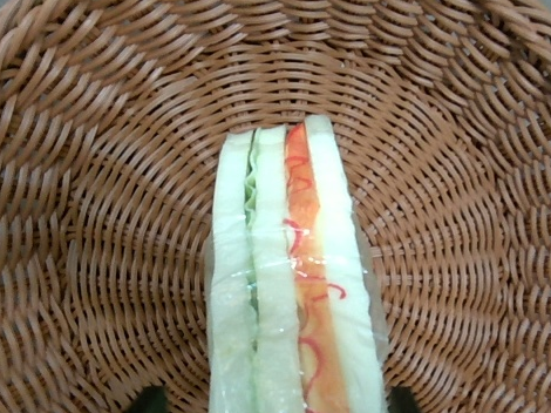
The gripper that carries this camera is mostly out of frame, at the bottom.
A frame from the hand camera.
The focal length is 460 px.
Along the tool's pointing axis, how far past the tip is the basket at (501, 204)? 2.8 inches from the fingertips.
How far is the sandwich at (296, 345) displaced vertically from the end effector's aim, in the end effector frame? Nudge it 1.2 inches up.
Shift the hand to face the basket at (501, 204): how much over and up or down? Jog 4.1 inches to the right and 2.6 inches up.
